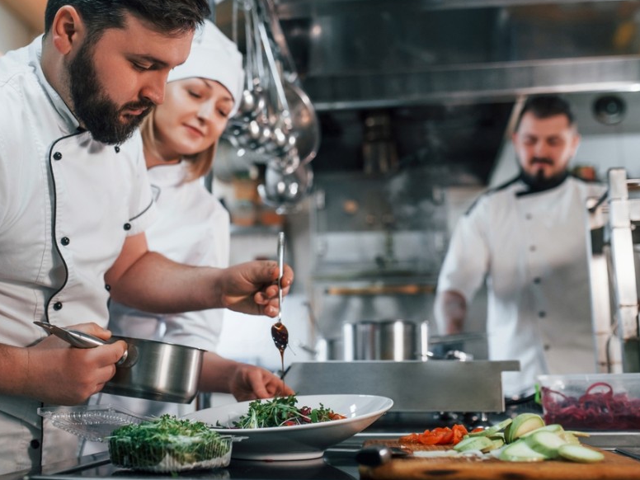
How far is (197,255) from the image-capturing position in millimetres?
2059

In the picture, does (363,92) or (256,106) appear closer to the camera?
(256,106)

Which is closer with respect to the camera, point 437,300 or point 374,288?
point 437,300

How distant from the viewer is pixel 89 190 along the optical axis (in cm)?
137

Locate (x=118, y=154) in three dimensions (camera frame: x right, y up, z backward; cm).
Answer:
(-41, 17, -147)

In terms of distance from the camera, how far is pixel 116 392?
4.06 feet

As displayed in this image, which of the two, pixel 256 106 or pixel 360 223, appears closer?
pixel 256 106

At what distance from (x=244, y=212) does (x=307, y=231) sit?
52 cm

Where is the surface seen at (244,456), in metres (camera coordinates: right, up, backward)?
(-0.11, -0.33, -1.09)

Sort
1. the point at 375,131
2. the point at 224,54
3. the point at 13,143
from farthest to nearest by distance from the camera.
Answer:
the point at 375,131, the point at 224,54, the point at 13,143

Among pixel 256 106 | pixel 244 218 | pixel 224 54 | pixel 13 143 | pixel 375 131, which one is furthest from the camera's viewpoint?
pixel 244 218

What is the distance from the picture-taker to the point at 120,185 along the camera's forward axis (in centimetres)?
147

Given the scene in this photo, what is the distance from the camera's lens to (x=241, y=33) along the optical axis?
2903 millimetres

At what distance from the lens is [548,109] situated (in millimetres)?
3287

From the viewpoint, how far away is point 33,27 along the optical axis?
10.7 ft

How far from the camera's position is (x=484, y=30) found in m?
3.41

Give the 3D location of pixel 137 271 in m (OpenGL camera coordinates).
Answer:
(-0.42, -0.07, -1.64)

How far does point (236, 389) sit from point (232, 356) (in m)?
0.90

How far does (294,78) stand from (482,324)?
8.24ft

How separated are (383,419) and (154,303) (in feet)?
2.04

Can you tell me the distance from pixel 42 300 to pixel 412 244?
4.09 m

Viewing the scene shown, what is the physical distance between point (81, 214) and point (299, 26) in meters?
2.02

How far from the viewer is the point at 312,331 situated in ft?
16.6
